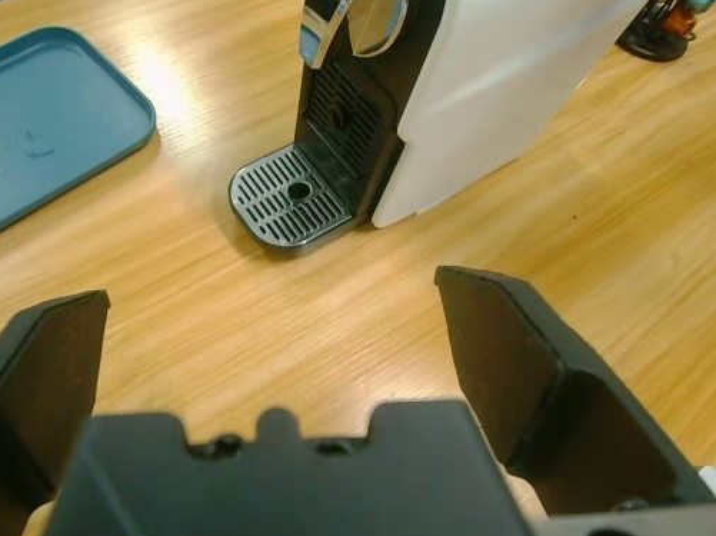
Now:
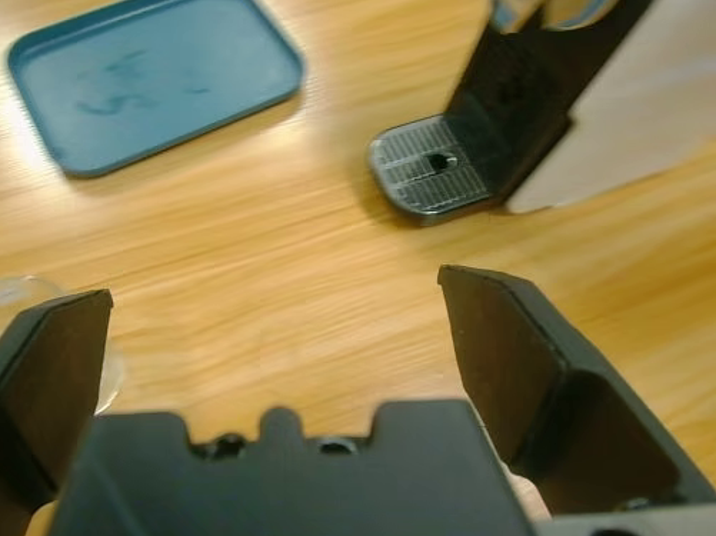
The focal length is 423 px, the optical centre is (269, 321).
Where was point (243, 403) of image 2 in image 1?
hidden
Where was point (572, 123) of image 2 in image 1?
[404, 141]
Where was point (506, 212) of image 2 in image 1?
[373, 228]
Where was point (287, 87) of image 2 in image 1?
[140, 135]
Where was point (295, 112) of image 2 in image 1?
[151, 159]
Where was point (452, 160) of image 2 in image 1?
[309, 188]
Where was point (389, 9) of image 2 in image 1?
[232, 41]
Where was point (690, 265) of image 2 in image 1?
[553, 244]
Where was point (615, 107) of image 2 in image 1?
[436, 120]
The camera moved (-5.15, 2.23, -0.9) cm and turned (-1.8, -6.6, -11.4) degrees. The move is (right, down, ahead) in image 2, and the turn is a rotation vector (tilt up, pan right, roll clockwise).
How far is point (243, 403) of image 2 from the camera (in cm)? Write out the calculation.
Match in image 1: hidden, so can't triangulate
Estimated depth ≈ 28.9 cm
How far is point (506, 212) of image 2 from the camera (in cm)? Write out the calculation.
Match in image 1: (373, 228)
Lens distortion: small
Without the rotation = (373, 228) rotated by (1.8, 6.6, 11.4) degrees = (446, 239)
Shift in x = 446 - 506 = -60 px
Pixels from centre = 446 - 269 = 177 px
Depth = (focal length * move right - pixels from centre * move ahead) / shift = (423 * (-5.15) - 177 * (-0.9)) / (-60) = (-2178.45 - (-159.3)) / (-60) = -2019.15 / (-60) = 33.7 cm
